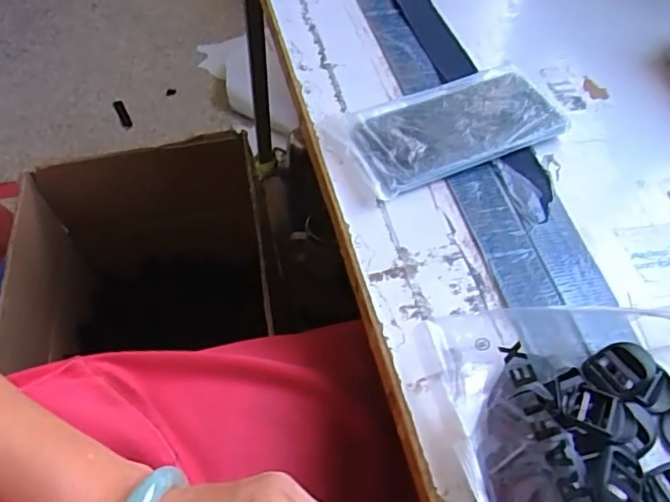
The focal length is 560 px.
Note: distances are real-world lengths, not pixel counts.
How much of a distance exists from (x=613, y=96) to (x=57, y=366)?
50.4cm

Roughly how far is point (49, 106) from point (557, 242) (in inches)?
58.07

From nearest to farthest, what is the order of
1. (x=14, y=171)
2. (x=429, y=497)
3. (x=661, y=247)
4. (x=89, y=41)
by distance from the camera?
(x=429, y=497)
(x=661, y=247)
(x=14, y=171)
(x=89, y=41)

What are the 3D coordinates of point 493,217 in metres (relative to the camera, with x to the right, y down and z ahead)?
(0.118, -0.025, 0.416)

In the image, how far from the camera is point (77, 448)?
0.896 ft

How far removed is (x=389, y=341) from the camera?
35.6 centimetres

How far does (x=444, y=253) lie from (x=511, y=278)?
4.9 centimetres

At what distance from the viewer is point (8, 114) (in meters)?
1.466

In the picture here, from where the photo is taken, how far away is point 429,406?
33.4cm

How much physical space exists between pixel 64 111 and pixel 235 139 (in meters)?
0.832

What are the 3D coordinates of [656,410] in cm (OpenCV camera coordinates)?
(19.3, 9.6, 33.4)

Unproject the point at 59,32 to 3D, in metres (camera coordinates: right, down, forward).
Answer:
(-0.830, -0.658, 1.675)

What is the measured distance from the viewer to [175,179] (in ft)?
3.112

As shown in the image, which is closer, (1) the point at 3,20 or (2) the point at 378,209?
(2) the point at 378,209

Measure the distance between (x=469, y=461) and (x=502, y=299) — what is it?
0.118 m

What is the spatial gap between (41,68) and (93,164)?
923 mm

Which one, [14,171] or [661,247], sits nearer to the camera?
[661,247]

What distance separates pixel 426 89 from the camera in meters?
0.488

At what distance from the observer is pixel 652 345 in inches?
14.25

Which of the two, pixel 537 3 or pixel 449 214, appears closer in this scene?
pixel 449 214

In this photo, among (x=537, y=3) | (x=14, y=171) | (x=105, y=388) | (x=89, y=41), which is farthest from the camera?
(x=89, y=41)

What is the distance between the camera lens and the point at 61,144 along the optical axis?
4.638 ft

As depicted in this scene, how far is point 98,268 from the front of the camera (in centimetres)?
107.5
